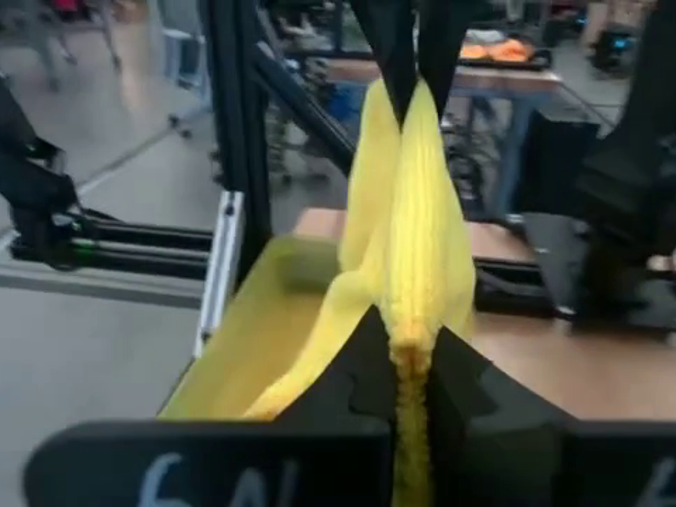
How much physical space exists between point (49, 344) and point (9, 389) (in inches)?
6.92

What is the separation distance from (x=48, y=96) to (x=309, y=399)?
4.05 m

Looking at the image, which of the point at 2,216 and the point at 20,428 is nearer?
the point at 20,428

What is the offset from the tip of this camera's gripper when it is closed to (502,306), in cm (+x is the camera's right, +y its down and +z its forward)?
(14.6, 3.4, 33.4)

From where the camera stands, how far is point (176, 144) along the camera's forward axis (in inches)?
112.21

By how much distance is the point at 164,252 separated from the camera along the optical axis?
18.97 inches

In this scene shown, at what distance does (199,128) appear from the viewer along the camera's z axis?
10.167 feet

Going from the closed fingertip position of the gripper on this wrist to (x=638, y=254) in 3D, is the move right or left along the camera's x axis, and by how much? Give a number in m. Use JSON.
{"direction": "right", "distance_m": 0.257}

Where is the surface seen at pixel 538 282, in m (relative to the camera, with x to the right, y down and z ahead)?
(0.208, 0.030, 0.465)

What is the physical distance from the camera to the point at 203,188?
237.1 cm

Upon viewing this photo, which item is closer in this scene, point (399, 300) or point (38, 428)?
point (399, 300)

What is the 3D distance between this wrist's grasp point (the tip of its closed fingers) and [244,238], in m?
0.34

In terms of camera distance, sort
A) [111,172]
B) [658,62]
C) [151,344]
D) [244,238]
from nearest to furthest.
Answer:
1. [658,62]
2. [244,238]
3. [151,344]
4. [111,172]

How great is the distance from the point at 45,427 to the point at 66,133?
88.69 inches

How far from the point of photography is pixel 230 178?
0.43m

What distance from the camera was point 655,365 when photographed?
387 mm

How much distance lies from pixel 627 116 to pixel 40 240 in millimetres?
582

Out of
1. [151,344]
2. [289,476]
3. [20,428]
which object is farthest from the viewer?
[151,344]

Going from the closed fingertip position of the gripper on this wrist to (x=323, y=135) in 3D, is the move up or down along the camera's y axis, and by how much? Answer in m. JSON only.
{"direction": "up", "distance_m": 0.125}

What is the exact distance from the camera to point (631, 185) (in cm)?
36.6

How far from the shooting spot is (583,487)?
3.6 centimetres

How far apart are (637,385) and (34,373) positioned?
1.51m

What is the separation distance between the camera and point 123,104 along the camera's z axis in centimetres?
331.9

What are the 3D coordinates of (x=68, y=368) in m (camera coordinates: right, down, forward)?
(-0.793, 0.338, 1.375)

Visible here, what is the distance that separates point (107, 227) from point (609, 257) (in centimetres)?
51.0

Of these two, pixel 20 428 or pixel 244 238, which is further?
pixel 20 428

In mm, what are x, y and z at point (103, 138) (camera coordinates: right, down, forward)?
(-1425, -700, 2832)
